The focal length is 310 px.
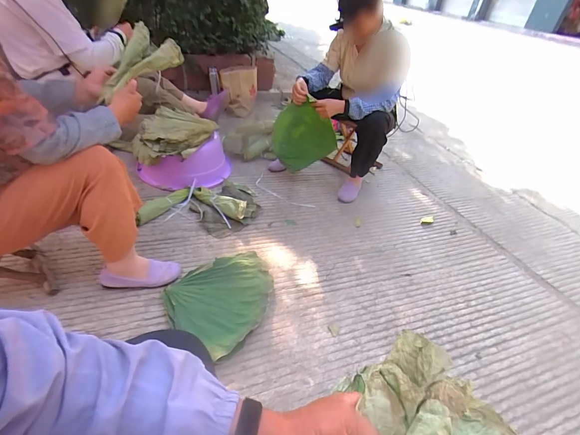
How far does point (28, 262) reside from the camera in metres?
1.019

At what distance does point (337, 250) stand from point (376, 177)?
27.15 inches

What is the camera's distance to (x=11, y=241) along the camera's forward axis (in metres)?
0.746

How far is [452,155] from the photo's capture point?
214.2 cm

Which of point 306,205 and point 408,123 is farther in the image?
point 408,123

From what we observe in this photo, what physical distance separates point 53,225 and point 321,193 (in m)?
1.119

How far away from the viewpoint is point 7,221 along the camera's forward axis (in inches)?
28.52

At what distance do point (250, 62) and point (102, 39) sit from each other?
1.100 meters

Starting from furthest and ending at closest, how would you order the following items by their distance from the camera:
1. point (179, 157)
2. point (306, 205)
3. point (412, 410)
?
point (306, 205)
point (179, 157)
point (412, 410)

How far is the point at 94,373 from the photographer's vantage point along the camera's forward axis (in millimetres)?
295

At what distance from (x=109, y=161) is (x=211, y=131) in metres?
0.676

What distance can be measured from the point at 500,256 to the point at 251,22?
1.954 meters

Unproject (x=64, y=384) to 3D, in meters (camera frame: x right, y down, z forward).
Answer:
(-0.198, 0.147, 0.275)

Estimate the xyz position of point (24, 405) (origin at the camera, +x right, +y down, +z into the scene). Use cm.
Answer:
(-20.5, 14.6, 24.2)

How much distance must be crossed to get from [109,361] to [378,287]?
99.7cm

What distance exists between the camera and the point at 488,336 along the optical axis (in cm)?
103.4

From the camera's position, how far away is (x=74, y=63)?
1.157 metres

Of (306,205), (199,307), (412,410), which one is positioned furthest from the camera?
(306,205)

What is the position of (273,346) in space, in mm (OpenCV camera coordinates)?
(-49, 387, 939)

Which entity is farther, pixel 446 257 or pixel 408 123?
pixel 408 123

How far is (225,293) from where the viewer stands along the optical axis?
1.058 meters

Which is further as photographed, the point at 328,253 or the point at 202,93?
the point at 202,93

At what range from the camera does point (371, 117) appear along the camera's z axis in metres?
1.403
